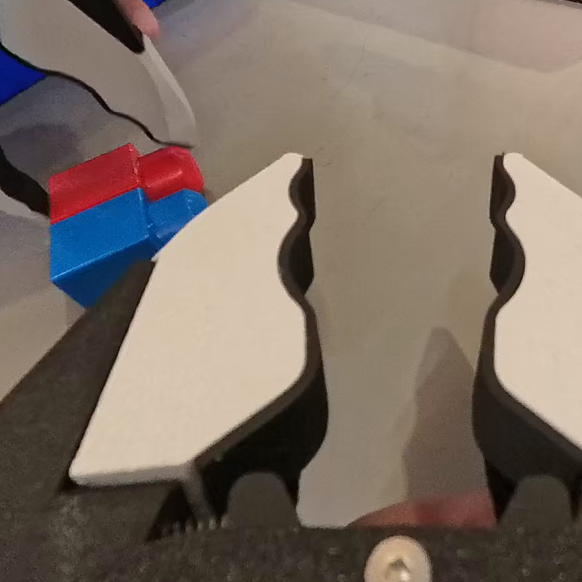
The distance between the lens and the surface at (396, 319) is 19.9 centimetres.
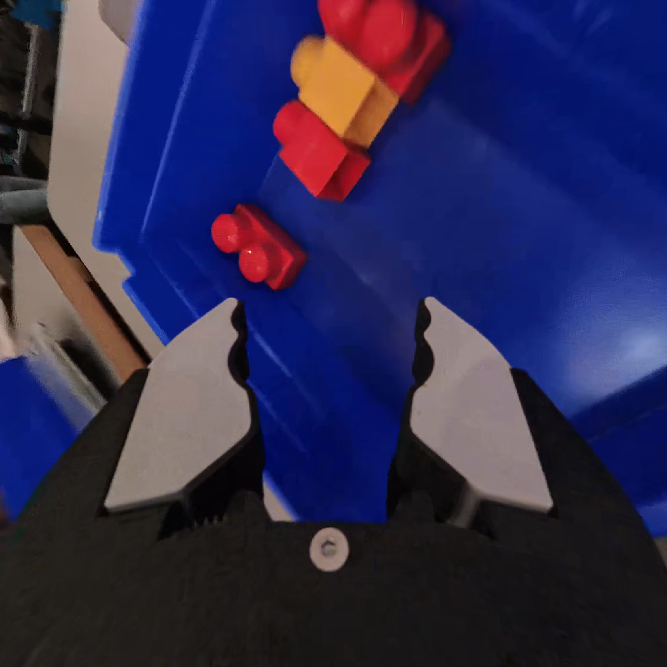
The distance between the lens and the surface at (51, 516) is 5.8 centimetres.
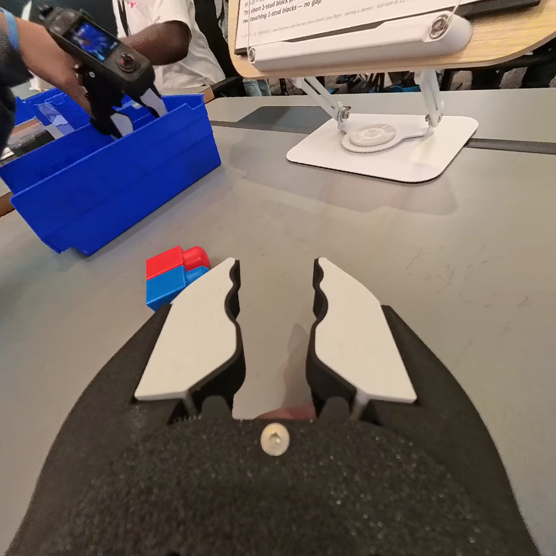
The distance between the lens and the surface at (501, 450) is 12.0 centimetres.
